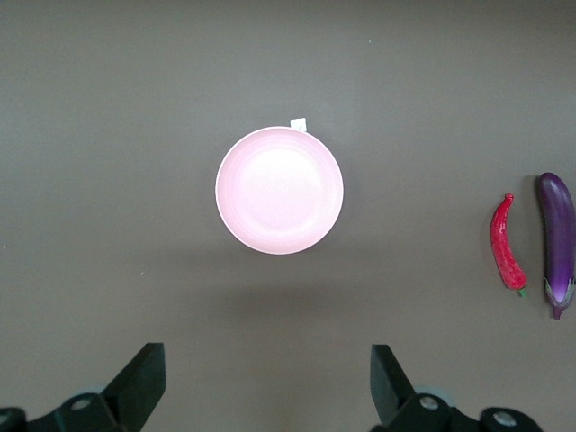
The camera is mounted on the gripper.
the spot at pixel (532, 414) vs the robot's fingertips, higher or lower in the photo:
Lower.
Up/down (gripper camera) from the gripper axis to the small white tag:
Up.
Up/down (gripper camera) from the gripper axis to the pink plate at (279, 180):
Up.
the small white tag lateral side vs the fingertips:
Right.
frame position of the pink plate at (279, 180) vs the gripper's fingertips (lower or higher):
Higher.
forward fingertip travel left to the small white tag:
407 mm.
